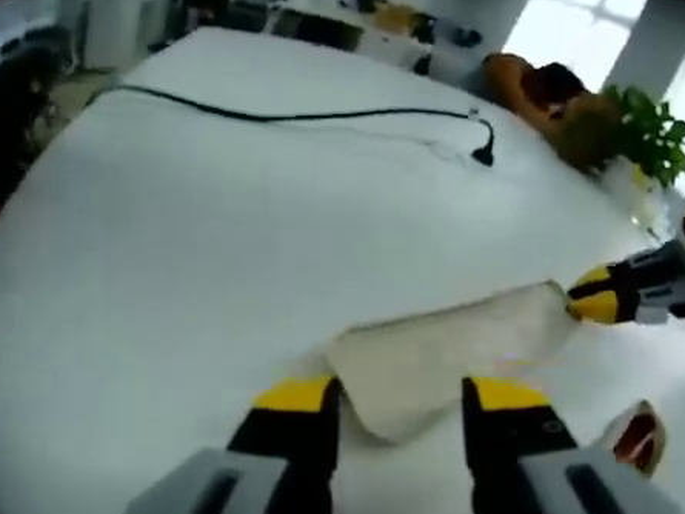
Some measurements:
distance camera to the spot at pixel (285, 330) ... 0.16 metres
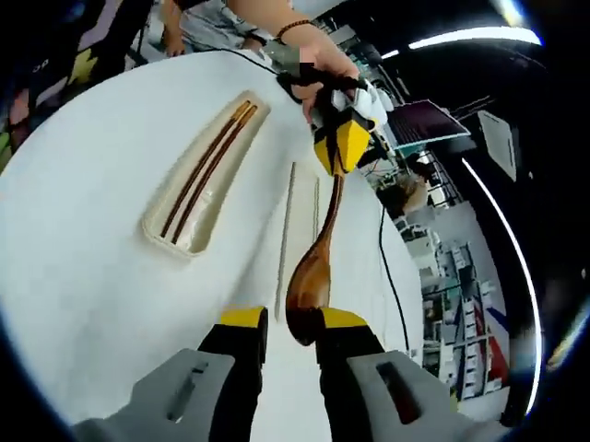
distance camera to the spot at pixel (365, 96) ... 0.16 metres
